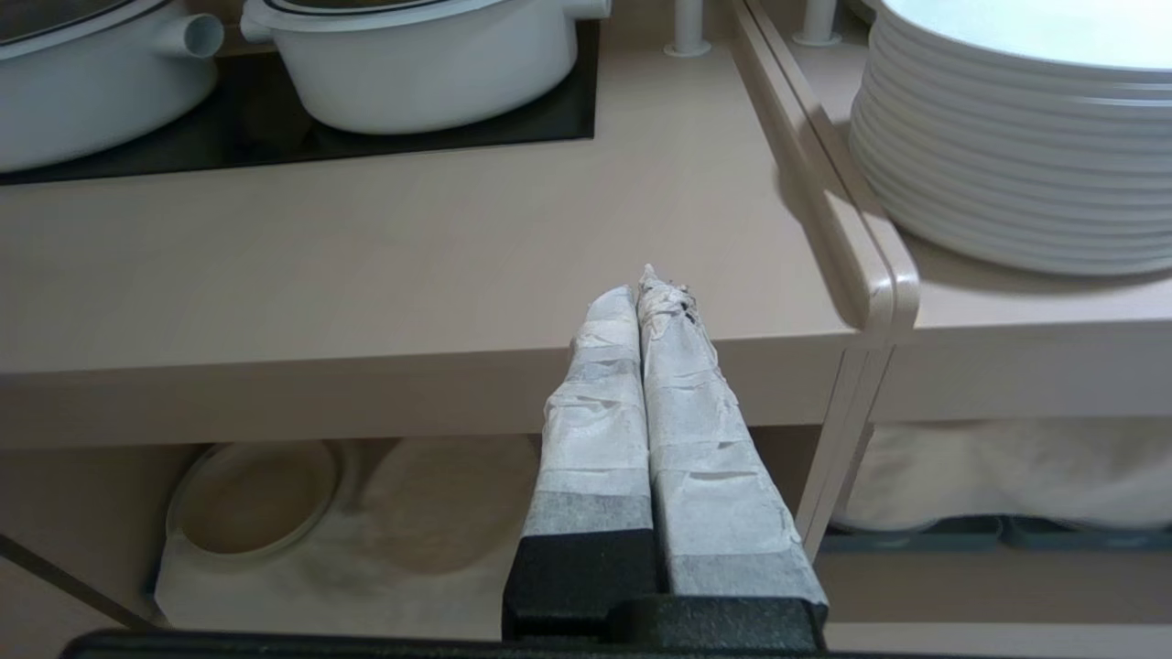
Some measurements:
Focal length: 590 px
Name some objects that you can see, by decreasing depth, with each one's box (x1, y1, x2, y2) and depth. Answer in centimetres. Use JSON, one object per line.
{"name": "white plate", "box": [166, 441, 339, 560], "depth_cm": 77.5}
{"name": "gray plastic tray", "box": [819, 516, 1002, 553], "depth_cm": 66.5}
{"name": "gray plastic tray", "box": [1003, 517, 1172, 551], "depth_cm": 66.4}
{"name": "black flat tray", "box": [0, 21, 599, 185], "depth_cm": 65.0}
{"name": "white ceramic pot", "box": [0, 0, 223, 172], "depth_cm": 56.9}
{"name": "white cloth", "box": [834, 418, 1172, 531], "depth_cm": 56.7}
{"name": "white ceramic pot", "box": [241, 0, 611, 134], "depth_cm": 52.2}

